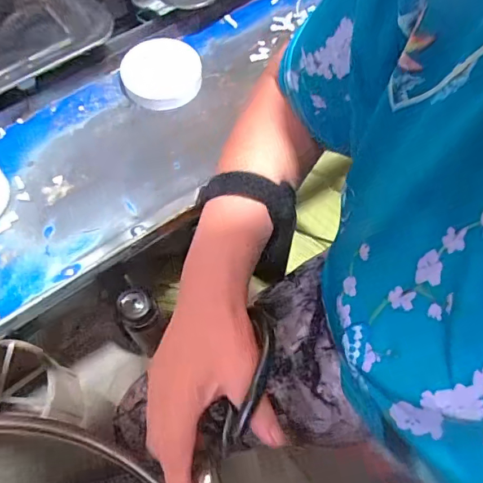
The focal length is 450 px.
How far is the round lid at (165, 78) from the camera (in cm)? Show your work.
Edge pixels: (119, 74), (202, 74)
Actual size ≈ 11.1 cm
Apparent size = 202 - 119 = 83 px
Distance = focal length × actual size / apparent size = 450 × 11.1 / 83 = 60.2 cm
